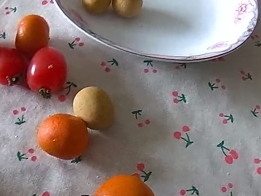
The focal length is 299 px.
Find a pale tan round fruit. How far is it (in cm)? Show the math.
Pixel: (94, 107)
Endpoints: (78, 92), (112, 123)
Span in the image = √((112 - 78)² + (123 - 92)²) = 46 px
Real span ≈ 3.1 cm
Depth = focal length × real span / span in the image = 299 × 3.1 / 46 = 20.1 cm
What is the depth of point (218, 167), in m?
0.210
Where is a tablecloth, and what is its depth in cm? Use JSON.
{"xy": [201, 105], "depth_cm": 22.7}
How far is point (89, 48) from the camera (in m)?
0.236
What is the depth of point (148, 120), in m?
0.218
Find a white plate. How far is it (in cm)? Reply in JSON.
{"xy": [201, 29], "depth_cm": 24.4}
